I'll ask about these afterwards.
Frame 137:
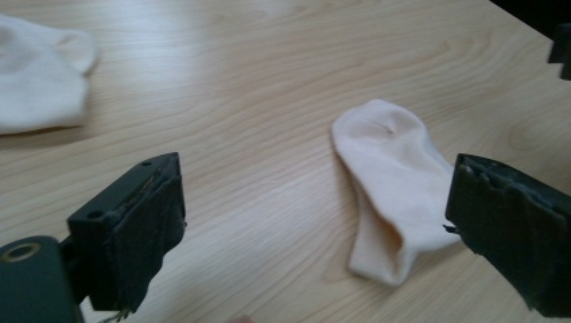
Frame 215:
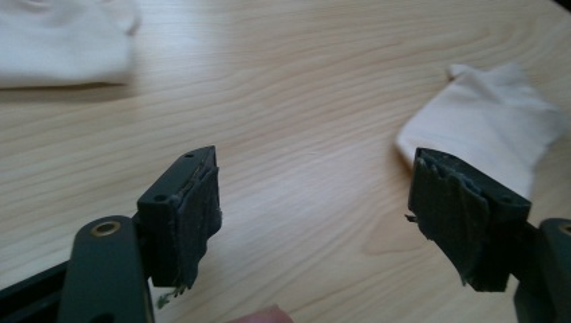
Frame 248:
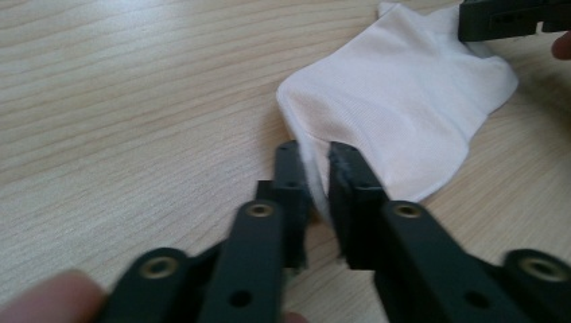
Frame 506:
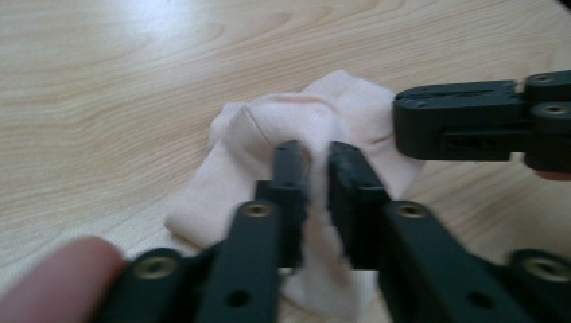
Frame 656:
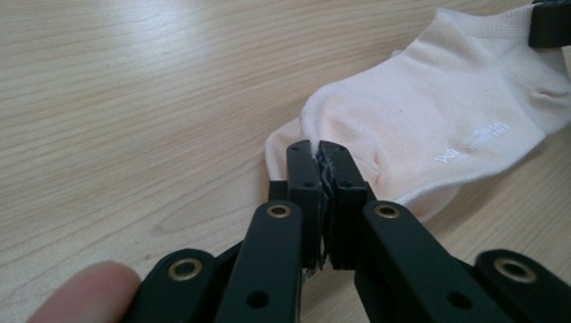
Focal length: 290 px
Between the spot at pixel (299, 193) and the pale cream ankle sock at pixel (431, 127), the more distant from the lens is the pale cream ankle sock at pixel (431, 127).
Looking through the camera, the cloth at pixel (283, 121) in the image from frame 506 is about ten centimetres away.
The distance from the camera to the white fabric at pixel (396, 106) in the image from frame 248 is fifteen centimetres.
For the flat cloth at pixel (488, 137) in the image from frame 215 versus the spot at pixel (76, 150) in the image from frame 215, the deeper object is the flat cloth at pixel (488, 137) in the image from frame 215.
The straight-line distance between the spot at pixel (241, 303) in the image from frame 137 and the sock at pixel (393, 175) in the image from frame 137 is twelve centimetres.
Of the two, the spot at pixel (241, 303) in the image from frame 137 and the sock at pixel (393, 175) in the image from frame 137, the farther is the sock at pixel (393, 175) in the image from frame 137.
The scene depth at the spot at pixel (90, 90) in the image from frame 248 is eleven centimetres.
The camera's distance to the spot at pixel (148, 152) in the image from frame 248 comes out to ten centimetres.
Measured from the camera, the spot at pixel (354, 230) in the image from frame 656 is eight centimetres away.
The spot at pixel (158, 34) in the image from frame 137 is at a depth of twenty-two centimetres.
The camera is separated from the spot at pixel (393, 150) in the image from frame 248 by thirteen centimetres.
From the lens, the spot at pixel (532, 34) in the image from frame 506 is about twenty-eight centimetres away.
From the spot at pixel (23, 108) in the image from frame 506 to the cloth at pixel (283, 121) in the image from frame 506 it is twelve centimetres.
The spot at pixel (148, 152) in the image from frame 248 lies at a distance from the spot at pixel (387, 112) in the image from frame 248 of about eleven centimetres.
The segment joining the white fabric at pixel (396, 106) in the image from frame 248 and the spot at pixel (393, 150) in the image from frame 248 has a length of three centimetres.
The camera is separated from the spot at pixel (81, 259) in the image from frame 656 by eleven centimetres.
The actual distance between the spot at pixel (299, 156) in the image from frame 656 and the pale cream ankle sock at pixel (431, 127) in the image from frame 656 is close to nine centimetres.
